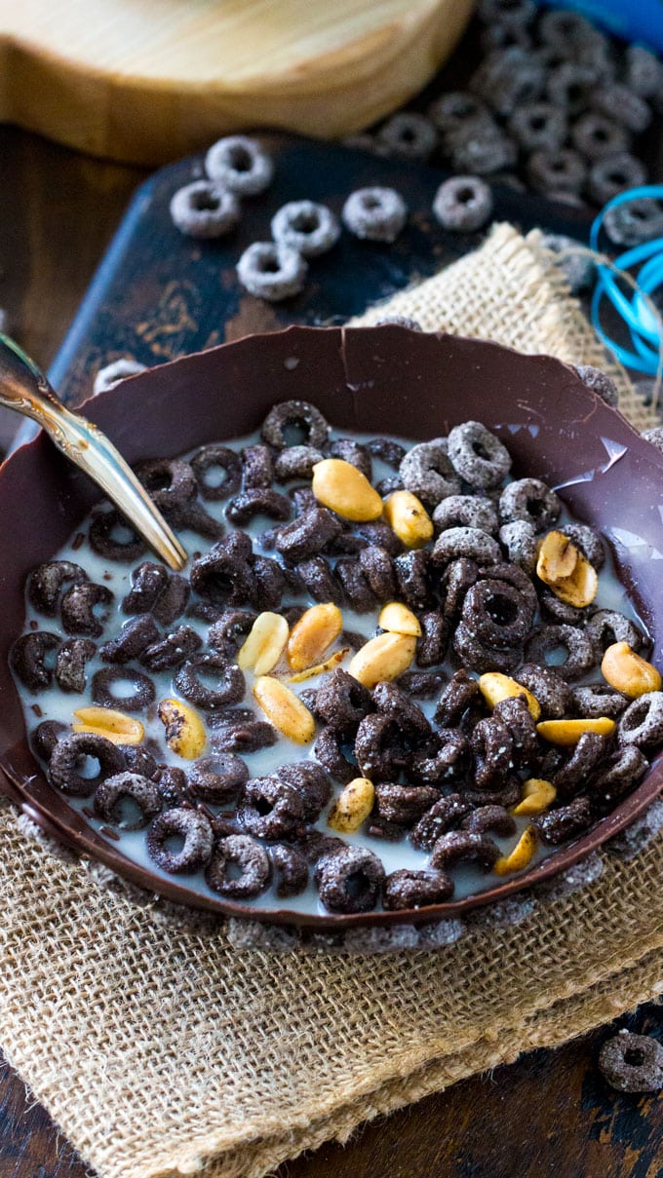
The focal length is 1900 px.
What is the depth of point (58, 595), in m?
0.37
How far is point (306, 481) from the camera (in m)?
0.39
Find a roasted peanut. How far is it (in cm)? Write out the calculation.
Pixel: (573, 729)
Opposite edges: (538, 733), (613, 726)
Apparent size = sqrt((613 - 538)^2 + (733 - 726)^2) = 75 px
Real size ≈ 1.4 cm
Distance from the camera = focal length * real size / apparent size = 1900 * 1.4 / 75 = 35.5 cm
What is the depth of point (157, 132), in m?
0.50
